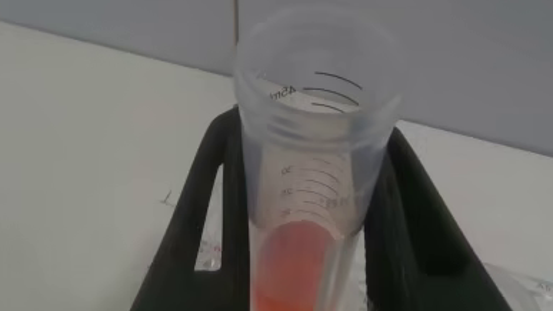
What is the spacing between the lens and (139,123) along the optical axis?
39.2cm

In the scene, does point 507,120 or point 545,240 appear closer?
point 545,240

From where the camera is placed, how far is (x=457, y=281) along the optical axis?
0.074m

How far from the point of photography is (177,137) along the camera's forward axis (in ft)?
1.252

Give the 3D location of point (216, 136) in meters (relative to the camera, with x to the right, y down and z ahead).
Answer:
(-0.015, -0.005, 0.112)

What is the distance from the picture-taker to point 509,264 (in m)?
0.307

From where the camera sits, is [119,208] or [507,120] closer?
[119,208]

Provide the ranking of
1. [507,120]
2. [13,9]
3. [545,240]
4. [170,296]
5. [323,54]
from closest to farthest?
1. [170,296]
2. [323,54]
3. [545,240]
4. [507,120]
5. [13,9]

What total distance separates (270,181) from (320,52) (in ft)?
0.118

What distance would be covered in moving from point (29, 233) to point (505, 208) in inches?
13.20

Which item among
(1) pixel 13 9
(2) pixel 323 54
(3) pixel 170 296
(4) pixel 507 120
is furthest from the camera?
(1) pixel 13 9

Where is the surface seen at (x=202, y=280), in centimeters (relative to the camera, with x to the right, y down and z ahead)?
(-1.2, 2.0, 7.5)

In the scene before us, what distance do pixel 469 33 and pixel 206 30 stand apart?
0.222 meters

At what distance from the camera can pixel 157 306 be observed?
7.1cm

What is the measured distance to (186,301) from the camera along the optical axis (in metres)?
0.071

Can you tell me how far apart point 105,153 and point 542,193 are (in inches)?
13.28

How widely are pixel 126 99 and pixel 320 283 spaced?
343mm

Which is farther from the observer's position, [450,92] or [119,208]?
[450,92]

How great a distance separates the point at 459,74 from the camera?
14.32 inches

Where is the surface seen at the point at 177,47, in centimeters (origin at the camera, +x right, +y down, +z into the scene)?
(-9.5, -10.4, 44.3)

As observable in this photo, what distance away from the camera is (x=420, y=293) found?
0.237 ft

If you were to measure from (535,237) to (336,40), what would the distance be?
28.1 cm

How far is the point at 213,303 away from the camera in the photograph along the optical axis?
0.234 feet
